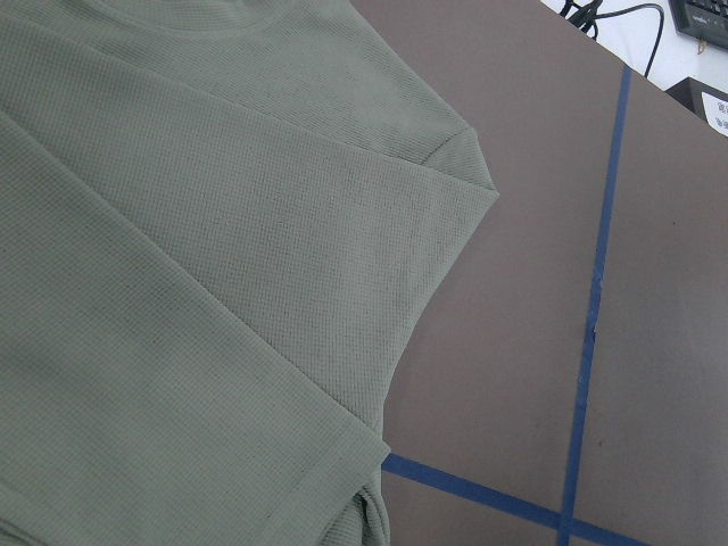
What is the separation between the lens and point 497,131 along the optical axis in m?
0.394

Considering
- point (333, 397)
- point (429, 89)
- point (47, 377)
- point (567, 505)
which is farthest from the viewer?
point (429, 89)

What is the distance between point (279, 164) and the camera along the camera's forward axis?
1.012 ft

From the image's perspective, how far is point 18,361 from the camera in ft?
0.751

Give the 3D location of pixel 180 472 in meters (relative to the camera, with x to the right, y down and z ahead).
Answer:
(-0.085, 0.091, 0.244)

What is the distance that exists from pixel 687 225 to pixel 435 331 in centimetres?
28.9

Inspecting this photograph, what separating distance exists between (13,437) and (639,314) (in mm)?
409

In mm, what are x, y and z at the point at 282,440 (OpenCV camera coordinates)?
(-41, 83, 266)

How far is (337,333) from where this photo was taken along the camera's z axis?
29.4 cm

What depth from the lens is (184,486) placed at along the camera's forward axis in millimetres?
243

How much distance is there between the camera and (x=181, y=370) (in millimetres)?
255

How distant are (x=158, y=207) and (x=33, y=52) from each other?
99mm

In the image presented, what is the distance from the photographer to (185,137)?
0.288 meters

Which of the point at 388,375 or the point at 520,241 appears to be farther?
the point at 520,241

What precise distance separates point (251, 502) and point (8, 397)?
11.7cm

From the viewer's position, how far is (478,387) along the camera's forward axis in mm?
330

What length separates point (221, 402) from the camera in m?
0.259

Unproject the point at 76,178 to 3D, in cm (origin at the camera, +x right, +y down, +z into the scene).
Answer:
(-14.1, -4.8, 25.8)

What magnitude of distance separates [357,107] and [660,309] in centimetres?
28.6

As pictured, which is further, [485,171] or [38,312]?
[485,171]

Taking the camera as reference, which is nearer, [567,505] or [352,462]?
[352,462]

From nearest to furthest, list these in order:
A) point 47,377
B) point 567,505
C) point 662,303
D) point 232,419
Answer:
1. point 47,377
2. point 232,419
3. point 567,505
4. point 662,303

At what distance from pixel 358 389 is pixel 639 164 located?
336 mm
